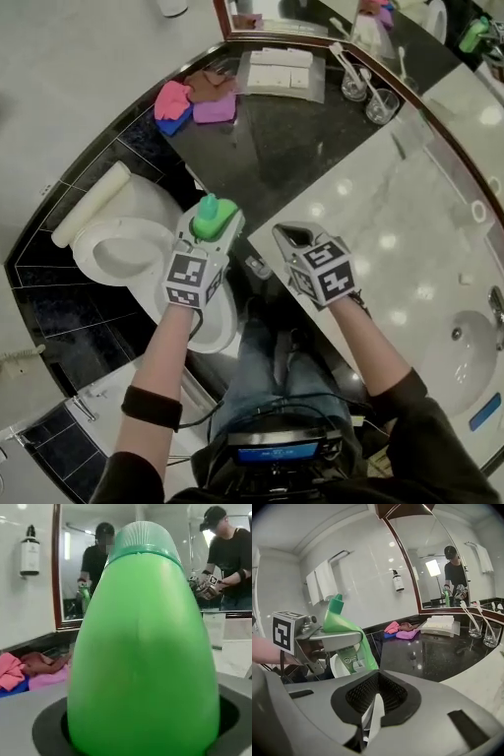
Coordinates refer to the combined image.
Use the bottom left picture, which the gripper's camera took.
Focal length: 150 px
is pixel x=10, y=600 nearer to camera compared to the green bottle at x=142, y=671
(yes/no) No.
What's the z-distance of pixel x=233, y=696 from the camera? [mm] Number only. 65
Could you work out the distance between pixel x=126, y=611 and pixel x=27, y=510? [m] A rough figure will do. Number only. 0.63
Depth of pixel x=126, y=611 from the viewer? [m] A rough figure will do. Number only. 0.06
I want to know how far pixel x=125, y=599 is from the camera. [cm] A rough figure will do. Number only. 7
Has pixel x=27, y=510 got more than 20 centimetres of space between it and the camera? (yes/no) Yes.
